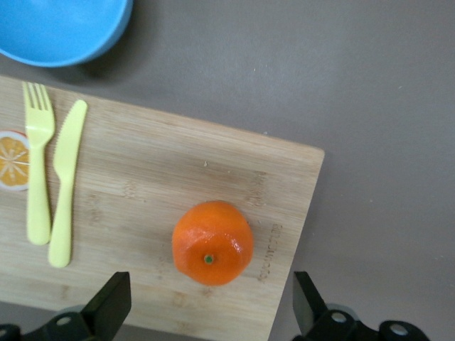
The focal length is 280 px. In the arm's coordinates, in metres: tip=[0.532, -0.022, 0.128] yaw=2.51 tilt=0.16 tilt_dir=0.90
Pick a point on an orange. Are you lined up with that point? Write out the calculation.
Orange: at (212, 237)
Where the gripper would land: (217, 230)
Gap right in the picture ≈ -0.005 m
Gap up in the picture ≈ -0.005 m
Picture right, in the arm's axes = (cos(yaw), sin(yaw)) = (cos(2.51), sin(2.51)) = (-0.807, 0.590)
Picture up, in the arm's axes = (-sin(yaw), cos(yaw)) = (-0.590, -0.807)
Move = gap right · picture right + gap up · picture up = -0.005 · (-0.807, 0.590) + (-0.005) · (-0.590, -0.807) = (0.007, 0.001) m
New position = tip + move = (0.532, -0.022) + (0.007, 0.001) = (0.539, -0.021) m
Length of the move = √(0.007² + 0.001²) = 0.007 m
Lined up (within 0.02 m)? 0.007 < 0.02, so yes
